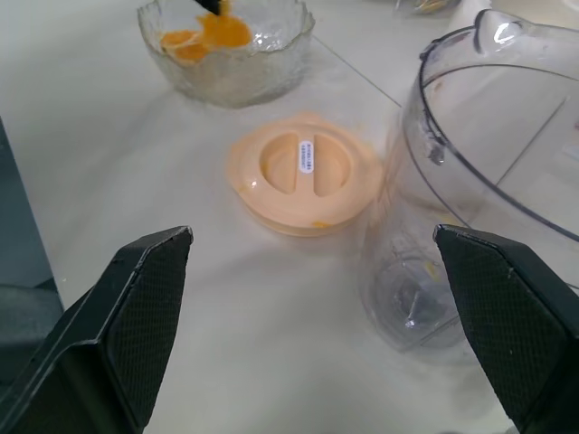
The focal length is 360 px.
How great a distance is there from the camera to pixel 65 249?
286mm

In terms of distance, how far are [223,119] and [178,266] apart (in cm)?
31.3

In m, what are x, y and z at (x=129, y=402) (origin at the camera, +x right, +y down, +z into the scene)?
(-0.028, 0.033, 0.063)

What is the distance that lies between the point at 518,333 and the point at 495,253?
0.016 meters

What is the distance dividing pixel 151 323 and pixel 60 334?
1.7 centimetres

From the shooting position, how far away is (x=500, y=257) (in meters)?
0.072

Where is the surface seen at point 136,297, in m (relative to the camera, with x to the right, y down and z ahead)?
(-0.027, 0.015, 0.065)

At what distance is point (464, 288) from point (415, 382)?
17.8 centimetres

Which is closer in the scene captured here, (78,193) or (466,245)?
(466,245)

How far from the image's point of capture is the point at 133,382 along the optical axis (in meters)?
0.064

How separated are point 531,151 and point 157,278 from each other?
0.209m

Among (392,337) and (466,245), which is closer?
(466,245)

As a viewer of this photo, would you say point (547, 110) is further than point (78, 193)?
No

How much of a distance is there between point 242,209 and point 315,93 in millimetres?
185

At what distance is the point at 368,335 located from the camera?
0.822ft

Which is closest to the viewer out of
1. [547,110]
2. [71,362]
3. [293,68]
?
[71,362]

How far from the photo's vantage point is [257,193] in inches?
11.64

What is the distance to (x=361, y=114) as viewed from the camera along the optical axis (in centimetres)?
39.6

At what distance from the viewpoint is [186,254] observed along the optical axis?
0.320 ft

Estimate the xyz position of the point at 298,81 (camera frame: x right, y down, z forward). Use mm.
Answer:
(16, -159, 418)

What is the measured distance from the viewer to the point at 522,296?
0.215ft

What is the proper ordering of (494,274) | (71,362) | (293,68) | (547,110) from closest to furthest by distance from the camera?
(71,362) < (494,274) < (547,110) < (293,68)

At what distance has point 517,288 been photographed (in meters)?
0.067
